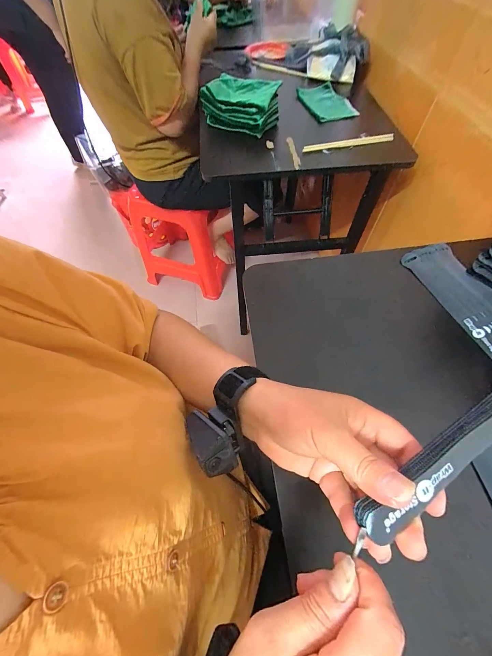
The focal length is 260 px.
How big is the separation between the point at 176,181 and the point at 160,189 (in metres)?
0.066

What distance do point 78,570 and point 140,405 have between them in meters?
0.103

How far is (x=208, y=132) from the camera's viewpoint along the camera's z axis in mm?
696

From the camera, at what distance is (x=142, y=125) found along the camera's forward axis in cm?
66.3

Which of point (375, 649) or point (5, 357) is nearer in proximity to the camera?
point (375, 649)

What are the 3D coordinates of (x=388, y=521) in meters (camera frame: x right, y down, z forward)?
(0.086, 0.117, 0.159)

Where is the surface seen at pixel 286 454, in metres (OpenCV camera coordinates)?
(0.035, 0.109, 0.226)

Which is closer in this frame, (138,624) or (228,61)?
(138,624)

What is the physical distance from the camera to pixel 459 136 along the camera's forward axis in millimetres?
582

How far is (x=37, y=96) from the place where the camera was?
1.693m

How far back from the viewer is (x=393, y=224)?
785 mm

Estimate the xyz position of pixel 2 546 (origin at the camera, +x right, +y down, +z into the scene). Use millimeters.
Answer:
(-128, 114, 138)

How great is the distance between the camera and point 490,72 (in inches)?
19.37

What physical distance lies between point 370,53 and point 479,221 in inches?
21.65

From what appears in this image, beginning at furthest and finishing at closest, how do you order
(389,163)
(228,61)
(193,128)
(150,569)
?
(228,61) > (193,128) > (389,163) > (150,569)

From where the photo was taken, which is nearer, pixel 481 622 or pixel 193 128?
pixel 481 622

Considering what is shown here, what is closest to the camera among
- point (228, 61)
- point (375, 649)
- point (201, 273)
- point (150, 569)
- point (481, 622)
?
point (375, 649)

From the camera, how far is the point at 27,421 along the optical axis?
0.152 m

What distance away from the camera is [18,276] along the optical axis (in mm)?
177

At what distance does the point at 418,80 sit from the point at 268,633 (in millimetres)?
1251

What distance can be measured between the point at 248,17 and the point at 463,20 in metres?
0.794

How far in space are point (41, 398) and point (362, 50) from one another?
42.38 inches

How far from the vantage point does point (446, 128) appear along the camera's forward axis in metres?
0.579
